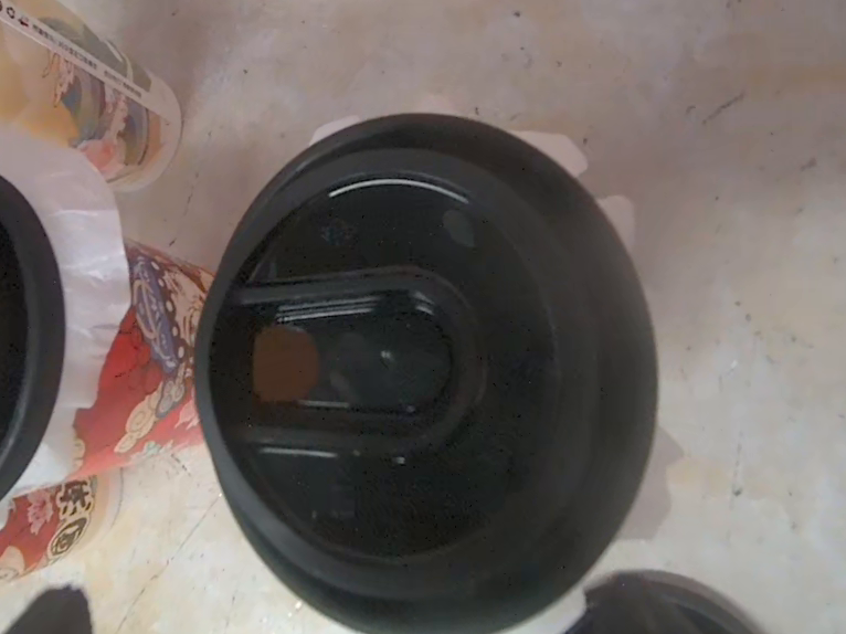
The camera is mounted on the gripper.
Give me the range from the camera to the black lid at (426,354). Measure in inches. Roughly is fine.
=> 5in.
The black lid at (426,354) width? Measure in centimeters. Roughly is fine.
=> 8cm.
